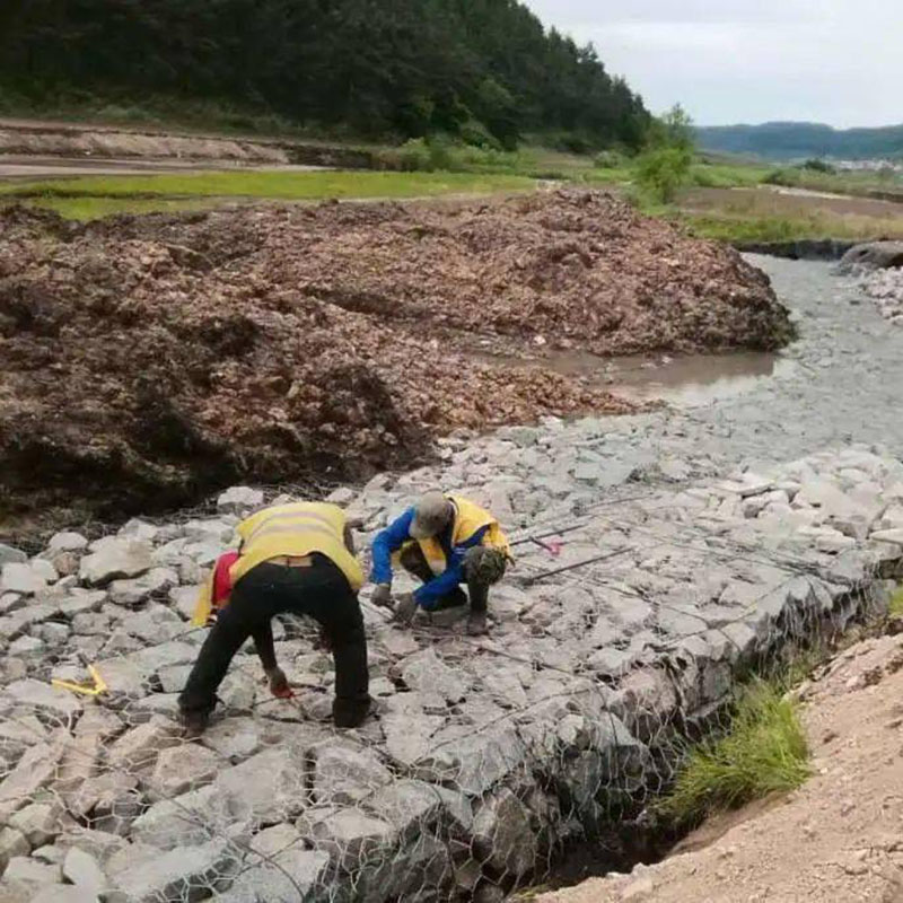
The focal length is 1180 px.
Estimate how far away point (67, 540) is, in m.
8.445
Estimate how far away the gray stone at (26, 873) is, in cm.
474.2
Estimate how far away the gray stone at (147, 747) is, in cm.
561.7
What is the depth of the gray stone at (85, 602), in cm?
729.3
